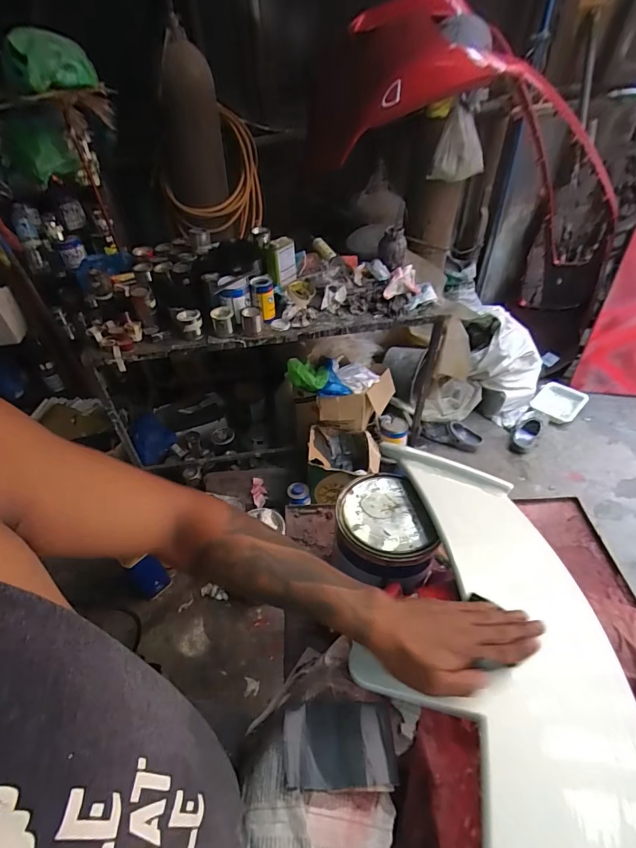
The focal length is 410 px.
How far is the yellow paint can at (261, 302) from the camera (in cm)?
137.1
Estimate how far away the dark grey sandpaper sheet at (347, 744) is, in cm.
40.5
